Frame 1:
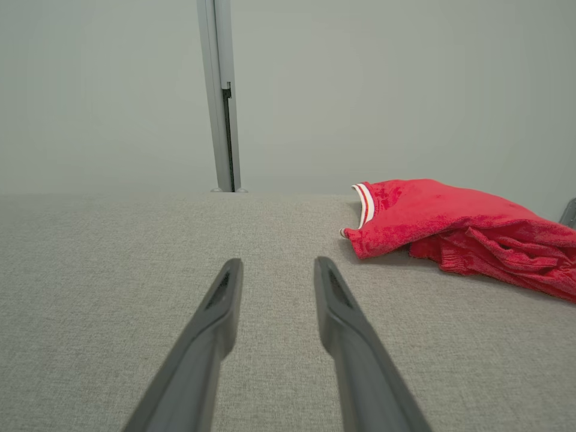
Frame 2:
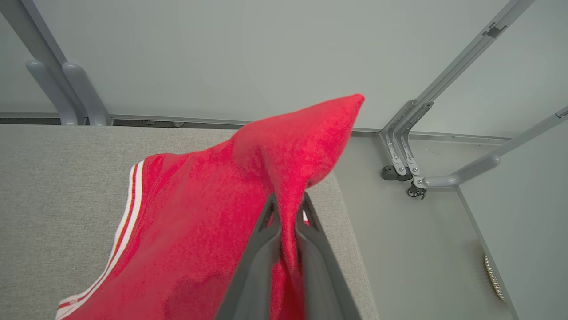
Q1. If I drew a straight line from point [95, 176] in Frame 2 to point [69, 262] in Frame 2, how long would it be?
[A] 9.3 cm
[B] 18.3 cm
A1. A

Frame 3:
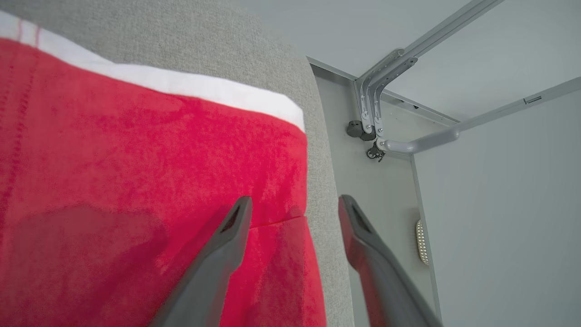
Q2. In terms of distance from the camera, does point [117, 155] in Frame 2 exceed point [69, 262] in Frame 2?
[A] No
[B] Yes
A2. B

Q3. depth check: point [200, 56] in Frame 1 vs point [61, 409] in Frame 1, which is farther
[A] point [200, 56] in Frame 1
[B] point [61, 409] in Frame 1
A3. A

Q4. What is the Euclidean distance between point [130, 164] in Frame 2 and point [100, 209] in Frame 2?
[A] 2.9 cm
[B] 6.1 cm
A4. B

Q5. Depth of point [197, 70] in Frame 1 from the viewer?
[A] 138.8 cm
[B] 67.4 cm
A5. B

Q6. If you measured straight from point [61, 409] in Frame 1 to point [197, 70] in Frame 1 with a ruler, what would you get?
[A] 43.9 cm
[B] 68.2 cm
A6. B

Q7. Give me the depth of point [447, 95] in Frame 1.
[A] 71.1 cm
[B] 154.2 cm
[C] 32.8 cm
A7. A

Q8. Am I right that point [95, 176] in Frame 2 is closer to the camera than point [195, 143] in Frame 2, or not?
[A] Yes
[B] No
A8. A

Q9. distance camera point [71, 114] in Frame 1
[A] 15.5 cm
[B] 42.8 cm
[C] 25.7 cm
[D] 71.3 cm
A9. D

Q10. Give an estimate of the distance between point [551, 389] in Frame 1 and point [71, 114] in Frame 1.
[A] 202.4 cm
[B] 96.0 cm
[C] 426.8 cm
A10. B

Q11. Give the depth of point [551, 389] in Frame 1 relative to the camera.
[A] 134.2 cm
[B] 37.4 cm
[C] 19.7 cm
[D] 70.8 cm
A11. C

